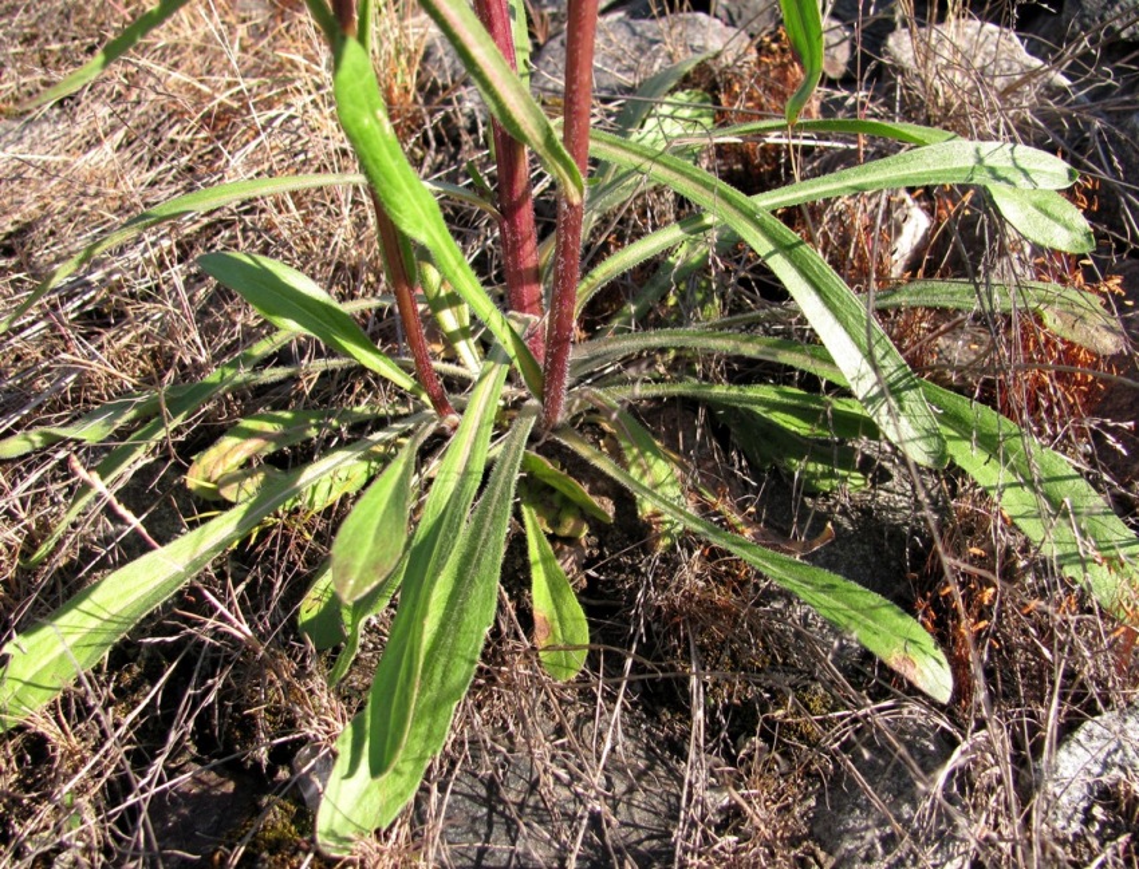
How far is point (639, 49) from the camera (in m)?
0.344
